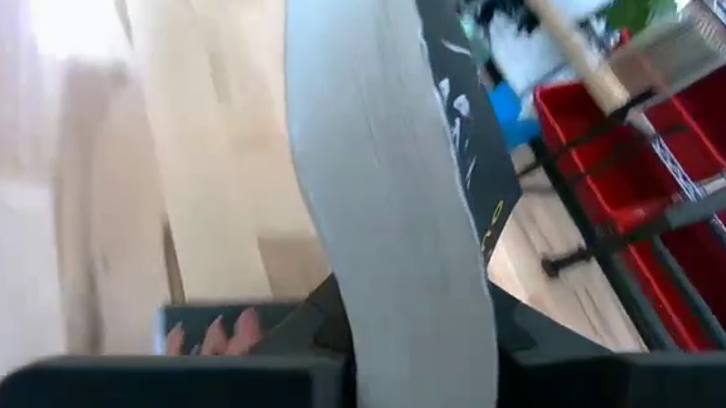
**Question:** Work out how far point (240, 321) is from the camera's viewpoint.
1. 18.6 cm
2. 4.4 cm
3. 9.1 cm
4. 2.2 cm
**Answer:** 1.

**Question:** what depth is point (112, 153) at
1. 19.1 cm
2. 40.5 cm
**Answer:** 1.

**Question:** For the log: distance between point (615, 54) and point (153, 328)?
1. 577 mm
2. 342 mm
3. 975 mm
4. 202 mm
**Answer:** 1.

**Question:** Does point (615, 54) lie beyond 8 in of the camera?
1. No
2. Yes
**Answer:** 2.

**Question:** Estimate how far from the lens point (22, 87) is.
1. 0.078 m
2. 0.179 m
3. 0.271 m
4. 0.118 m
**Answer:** 2.

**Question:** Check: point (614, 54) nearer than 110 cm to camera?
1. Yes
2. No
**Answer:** 1.

